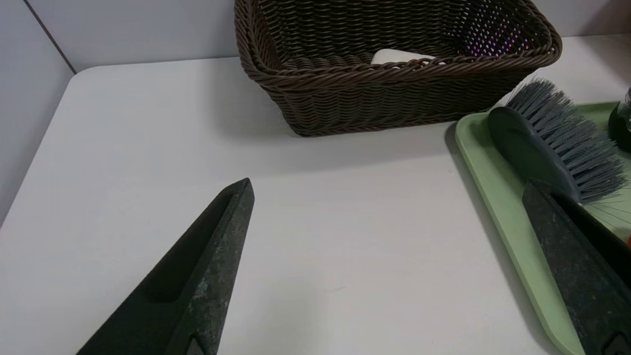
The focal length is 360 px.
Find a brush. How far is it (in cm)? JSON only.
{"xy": [557, 150], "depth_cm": 32.1}
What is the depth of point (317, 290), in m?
0.285
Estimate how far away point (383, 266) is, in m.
0.299
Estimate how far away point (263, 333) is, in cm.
26.5
